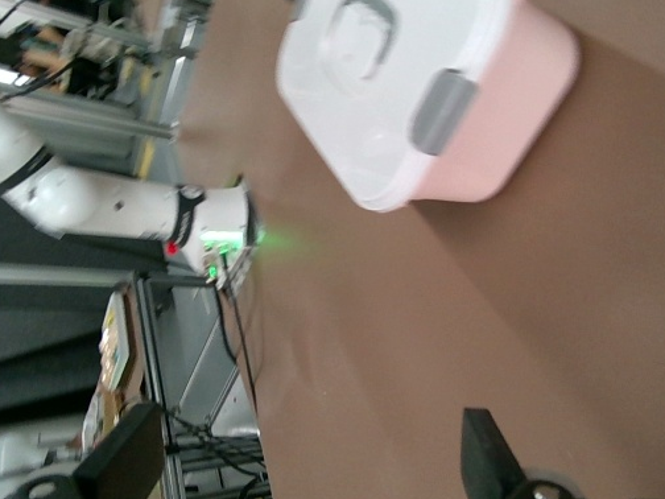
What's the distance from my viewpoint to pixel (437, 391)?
About 58.0 centimetres from the camera.
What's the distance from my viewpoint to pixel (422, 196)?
About 48.3 centimetres from the camera.
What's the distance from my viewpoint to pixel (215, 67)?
About 132.6 centimetres from the camera.
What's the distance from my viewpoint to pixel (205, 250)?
About 101.9 centimetres from the camera.
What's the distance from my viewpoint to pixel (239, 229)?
About 102.4 centimetres from the camera.
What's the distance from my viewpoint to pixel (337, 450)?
About 73.4 centimetres from the camera.
